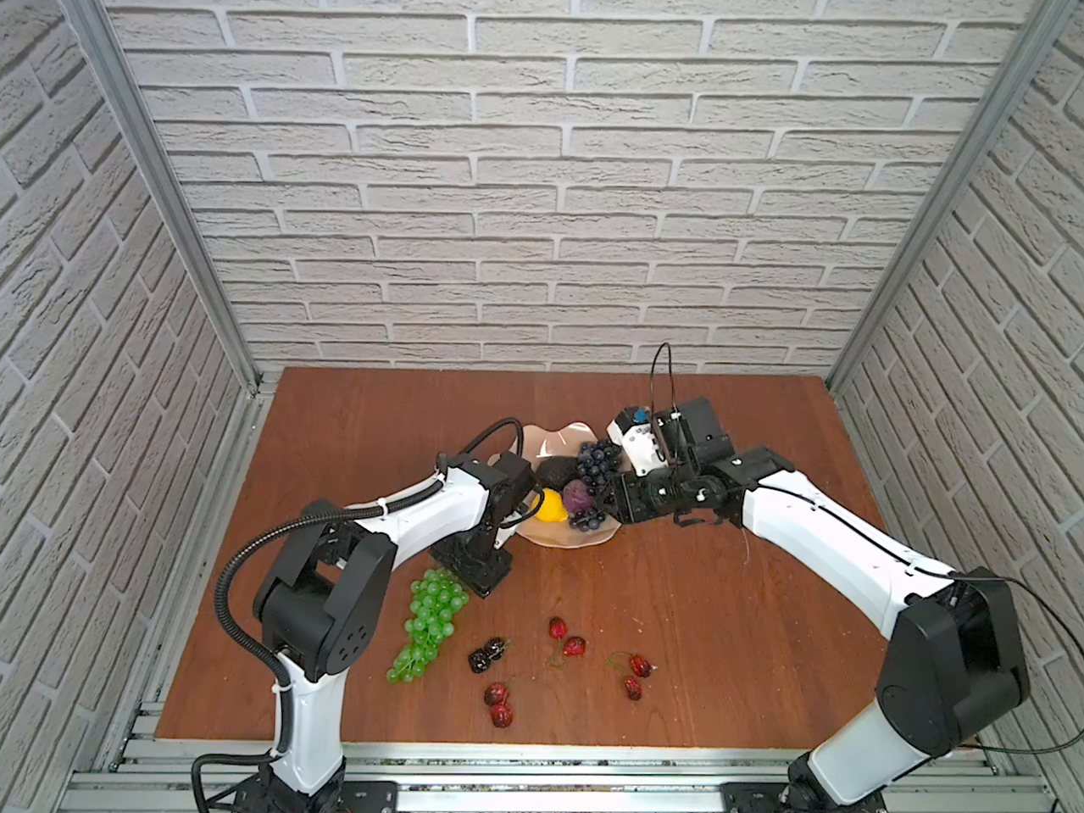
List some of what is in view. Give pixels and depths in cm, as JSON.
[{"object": "purple fake fig", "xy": [576, 495], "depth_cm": 100.1}, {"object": "black fake berry pair", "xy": [480, 659], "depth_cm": 86.0}]
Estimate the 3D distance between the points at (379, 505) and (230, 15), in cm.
69.4
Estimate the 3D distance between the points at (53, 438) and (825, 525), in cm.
84.8
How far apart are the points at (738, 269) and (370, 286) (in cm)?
66.6
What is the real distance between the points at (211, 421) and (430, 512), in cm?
72.3
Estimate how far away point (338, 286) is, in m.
1.121
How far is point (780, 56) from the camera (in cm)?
83.3
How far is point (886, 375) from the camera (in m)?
1.137
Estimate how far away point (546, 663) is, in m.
0.878
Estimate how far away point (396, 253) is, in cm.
106.8
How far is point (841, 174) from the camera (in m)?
0.968
